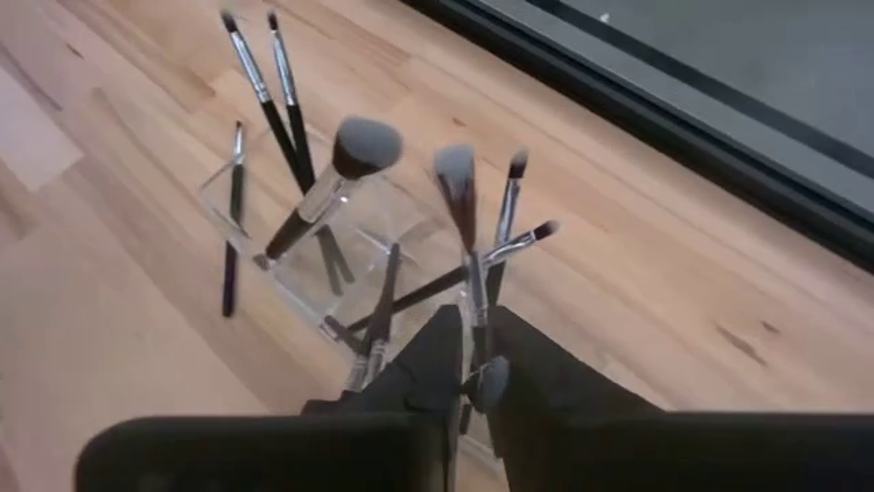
Q1. What's the forward offset of the makeup brush located at column 369, row 142 from the fingertips along the tool axis, in mm? Return JSON.
A1. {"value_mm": 67}

Q2. pointing line of jaws within 30 millimeters of the makeup brush located at column 369, row 142
Return JSON.
A2. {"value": false}

